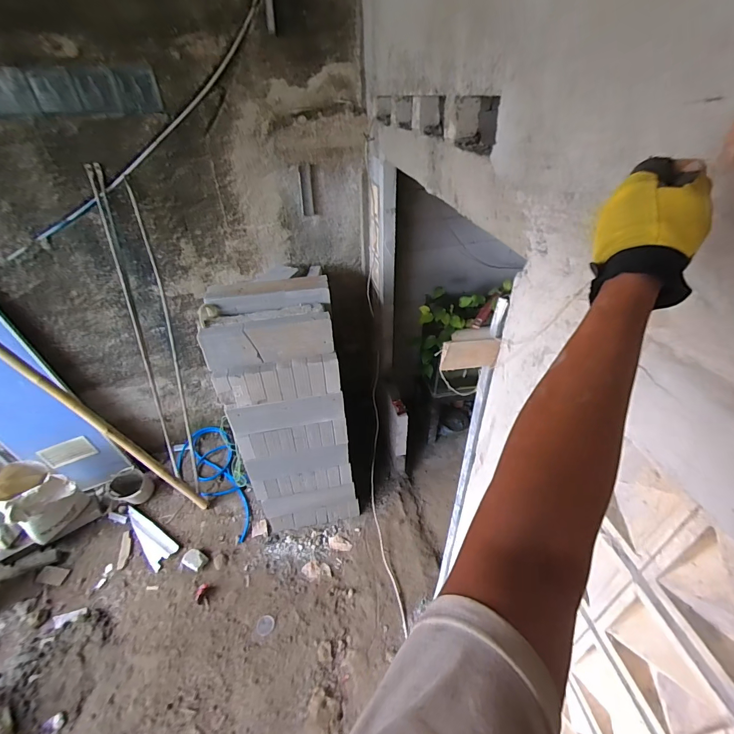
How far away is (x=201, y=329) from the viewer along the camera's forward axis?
5.348 feet

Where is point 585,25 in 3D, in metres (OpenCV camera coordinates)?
(0.329, -0.512, 0.552)

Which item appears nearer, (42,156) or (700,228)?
(700,228)

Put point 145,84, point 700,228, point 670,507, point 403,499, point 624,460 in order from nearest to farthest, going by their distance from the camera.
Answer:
point 700,228, point 670,507, point 624,460, point 145,84, point 403,499

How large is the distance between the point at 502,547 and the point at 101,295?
8.804 ft

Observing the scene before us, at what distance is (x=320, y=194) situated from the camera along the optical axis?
2384 millimetres

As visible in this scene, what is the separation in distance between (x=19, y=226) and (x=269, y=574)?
2419mm

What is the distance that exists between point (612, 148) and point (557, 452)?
0.53 meters

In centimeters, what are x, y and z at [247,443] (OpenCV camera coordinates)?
(-64.0, 41.3, 197.4)

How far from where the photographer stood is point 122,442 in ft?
7.58

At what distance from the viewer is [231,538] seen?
2494 mm

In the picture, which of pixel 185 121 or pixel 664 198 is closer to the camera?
pixel 664 198

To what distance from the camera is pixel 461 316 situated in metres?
2.56

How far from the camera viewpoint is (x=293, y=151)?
7.143 ft

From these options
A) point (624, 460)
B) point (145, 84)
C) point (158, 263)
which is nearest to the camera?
point (624, 460)

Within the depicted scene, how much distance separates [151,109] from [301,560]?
2718 mm

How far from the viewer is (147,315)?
2.40 meters

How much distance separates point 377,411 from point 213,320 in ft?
4.44

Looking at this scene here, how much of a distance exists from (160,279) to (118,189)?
0.53 meters

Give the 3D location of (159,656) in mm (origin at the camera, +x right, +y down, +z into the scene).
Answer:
(-1122, 1566, 1988)

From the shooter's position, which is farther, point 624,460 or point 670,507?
point 624,460

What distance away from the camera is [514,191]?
0.80 meters

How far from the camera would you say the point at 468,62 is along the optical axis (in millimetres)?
916
